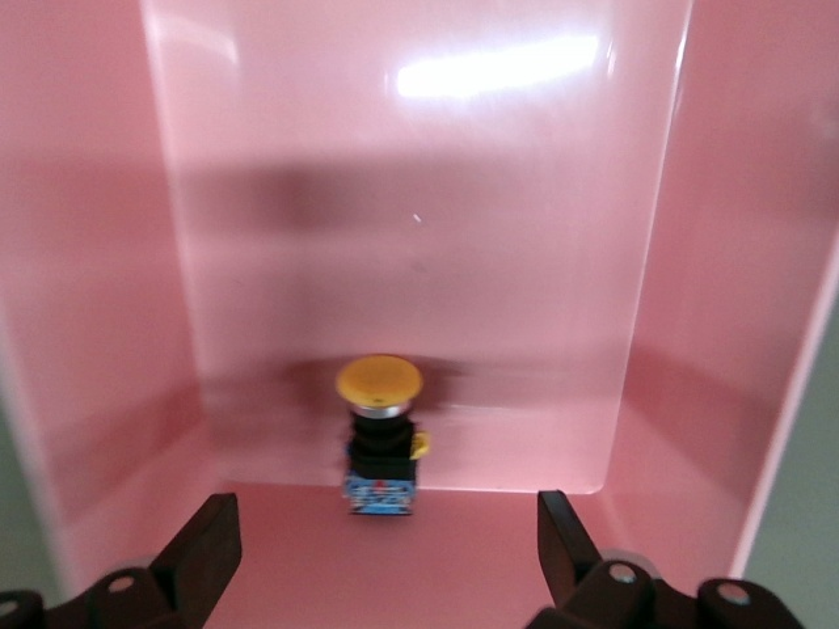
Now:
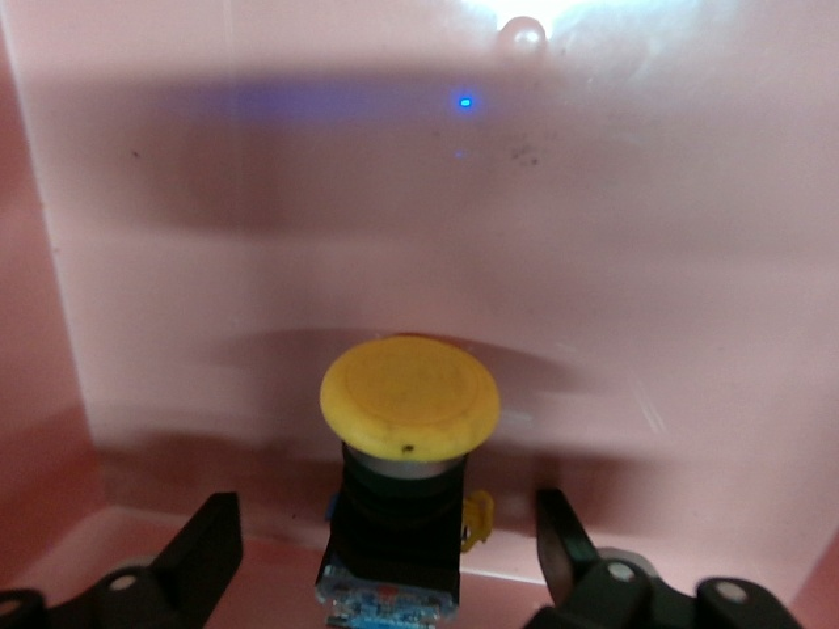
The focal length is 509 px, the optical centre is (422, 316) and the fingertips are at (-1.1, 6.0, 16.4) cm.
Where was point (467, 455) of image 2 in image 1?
[408, 403]
